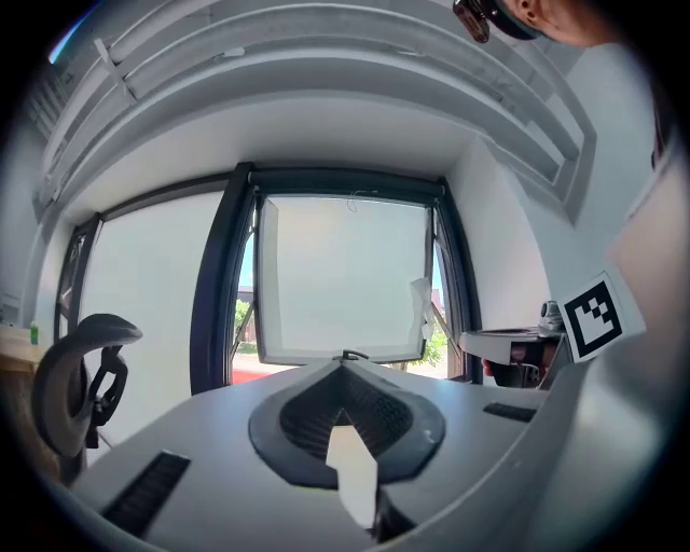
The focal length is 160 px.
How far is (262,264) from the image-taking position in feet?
2.20

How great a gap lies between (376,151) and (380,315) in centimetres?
71.4

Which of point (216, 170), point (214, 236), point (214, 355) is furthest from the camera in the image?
point (216, 170)

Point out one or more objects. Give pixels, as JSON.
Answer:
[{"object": "cord", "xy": [352, 199]}]

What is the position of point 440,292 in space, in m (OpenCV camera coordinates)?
(0.442, 0.081, 0.689)

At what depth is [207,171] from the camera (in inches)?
22.03

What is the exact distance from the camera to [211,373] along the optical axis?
0.36m

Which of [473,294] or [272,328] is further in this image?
[272,328]

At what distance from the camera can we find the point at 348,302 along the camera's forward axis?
0.72 metres

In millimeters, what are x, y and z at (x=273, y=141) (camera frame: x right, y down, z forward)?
(-276, -516, 492)

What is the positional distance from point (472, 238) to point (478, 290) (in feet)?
0.65

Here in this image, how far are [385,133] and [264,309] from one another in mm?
878

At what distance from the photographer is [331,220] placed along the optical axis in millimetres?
705

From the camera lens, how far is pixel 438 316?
0.65m

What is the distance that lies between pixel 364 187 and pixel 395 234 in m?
0.26

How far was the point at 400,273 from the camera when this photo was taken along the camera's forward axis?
74.2cm

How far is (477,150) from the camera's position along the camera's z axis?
425 mm

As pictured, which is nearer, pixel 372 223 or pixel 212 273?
pixel 212 273
